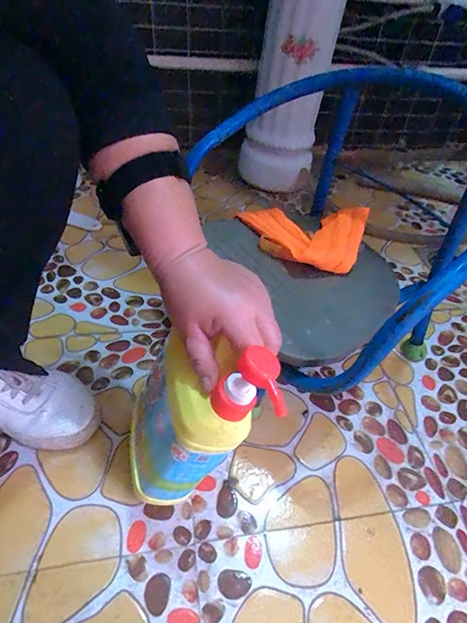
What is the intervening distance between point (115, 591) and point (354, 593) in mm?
232

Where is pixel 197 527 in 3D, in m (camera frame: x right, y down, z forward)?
(-0.038, 0.232, 0.395)

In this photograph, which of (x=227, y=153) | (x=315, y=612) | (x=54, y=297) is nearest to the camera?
(x=315, y=612)

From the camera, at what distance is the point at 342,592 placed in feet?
1.194

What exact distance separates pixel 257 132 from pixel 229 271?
0.641 m

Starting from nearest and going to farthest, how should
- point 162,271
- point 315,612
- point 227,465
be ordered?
1. point 162,271
2. point 315,612
3. point 227,465

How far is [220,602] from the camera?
353mm

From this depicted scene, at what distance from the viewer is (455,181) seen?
99.2 centimetres

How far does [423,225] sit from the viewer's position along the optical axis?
83.7 cm

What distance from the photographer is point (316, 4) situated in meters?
0.620

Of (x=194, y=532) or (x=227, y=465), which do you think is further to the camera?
(x=227, y=465)

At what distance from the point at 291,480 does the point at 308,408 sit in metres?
0.100

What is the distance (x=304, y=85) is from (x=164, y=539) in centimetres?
60.6

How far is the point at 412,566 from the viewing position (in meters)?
0.384

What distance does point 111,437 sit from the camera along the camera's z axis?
0.454 metres

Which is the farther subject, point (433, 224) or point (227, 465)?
point (433, 224)

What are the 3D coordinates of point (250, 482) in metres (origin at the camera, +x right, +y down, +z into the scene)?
(0.019, 0.200, 0.431)

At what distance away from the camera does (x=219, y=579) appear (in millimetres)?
366

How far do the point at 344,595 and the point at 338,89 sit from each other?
101.5 cm

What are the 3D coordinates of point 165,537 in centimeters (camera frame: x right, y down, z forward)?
(-7.1, 23.7, 38.6)

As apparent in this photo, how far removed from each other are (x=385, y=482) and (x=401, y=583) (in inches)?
3.95

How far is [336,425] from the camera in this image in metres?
0.491

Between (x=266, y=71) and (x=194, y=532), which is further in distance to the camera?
(x=266, y=71)
